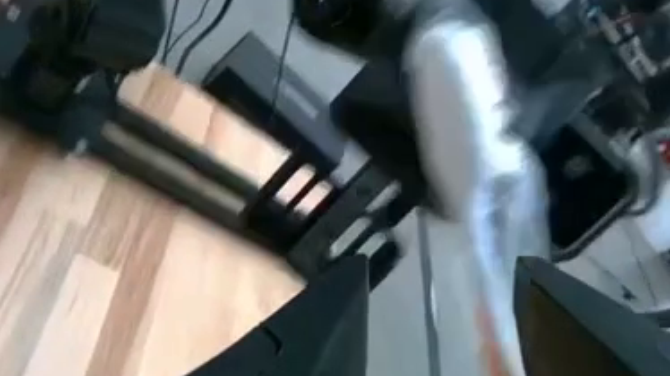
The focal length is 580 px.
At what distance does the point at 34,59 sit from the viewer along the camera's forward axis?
1.764ft

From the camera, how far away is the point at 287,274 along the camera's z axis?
721 millimetres

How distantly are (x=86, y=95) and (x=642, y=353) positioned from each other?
1.983ft

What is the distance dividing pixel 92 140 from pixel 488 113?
528 millimetres

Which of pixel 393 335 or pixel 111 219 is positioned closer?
pixel 111 219

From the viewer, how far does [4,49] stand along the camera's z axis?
0.552 meters

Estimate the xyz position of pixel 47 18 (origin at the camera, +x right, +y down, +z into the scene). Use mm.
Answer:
(-241, -143, 510)

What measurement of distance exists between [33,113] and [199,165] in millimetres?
180

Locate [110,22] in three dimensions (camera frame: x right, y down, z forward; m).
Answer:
(-0.178, -0.132, 0.477)

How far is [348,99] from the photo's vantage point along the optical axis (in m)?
0.187

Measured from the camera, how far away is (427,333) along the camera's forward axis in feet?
8.127

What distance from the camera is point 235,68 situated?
201.5 cm

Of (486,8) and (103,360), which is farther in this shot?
(103,360)

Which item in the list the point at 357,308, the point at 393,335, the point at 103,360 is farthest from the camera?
the point at 393,335

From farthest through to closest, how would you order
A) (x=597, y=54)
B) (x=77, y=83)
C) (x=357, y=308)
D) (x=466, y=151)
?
(x=77, y=83)
(x=597, y=54)
(x=466, y=151)
(x=357, y=308)

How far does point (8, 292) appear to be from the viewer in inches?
19.06

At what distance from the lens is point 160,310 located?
0.575m

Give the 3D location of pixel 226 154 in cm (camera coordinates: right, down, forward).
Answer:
(-13.2, -4.1, 73.3)

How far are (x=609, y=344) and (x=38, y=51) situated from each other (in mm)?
565

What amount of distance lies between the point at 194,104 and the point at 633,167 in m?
0.605

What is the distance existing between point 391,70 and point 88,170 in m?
0.486

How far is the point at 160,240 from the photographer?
24.16 inches

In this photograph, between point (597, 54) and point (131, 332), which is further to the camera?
point (131, 332)
